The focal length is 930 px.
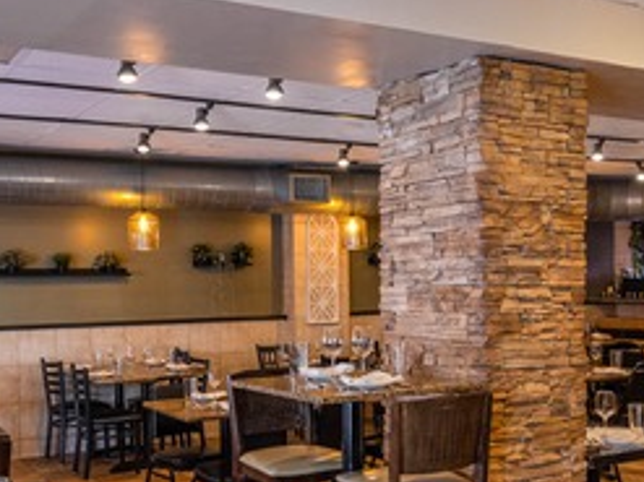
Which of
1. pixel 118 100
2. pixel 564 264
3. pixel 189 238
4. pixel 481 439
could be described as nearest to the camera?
pixel 481 439

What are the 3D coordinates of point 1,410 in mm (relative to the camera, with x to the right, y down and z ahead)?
(-2945, 1567, 8380)

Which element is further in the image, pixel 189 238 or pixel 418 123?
pixel 189 238

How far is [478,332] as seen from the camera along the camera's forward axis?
3912mm

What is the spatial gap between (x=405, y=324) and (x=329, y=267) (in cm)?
615

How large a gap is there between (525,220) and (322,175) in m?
5.30

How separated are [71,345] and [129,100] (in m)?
3.43

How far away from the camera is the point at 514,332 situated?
3.97 meters

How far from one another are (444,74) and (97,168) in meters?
4.72

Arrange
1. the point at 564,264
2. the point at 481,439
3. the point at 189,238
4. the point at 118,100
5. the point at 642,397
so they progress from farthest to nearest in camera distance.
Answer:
the point at 189,238 → the point at 642,397 → the point at 118,100 → the point at 564,264 → the point at 481,439

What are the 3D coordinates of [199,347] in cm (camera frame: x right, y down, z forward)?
(-128, 113, 957)

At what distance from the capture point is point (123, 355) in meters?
9.02

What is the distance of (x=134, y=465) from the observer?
7.69 m

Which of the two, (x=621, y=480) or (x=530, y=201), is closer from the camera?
(x=530, y=201)

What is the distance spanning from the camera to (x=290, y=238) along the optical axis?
33.3 feet

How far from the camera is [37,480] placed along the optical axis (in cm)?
748

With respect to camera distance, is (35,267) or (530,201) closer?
(530,201)

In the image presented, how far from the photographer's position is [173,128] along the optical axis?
7267 mm

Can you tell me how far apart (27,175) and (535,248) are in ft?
17.1

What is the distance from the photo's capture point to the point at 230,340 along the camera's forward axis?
32.2 feet

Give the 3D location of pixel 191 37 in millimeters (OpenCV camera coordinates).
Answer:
(-509, -781, 3676)

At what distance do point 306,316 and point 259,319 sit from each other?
1.78 ft

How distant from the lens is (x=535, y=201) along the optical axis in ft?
13.3
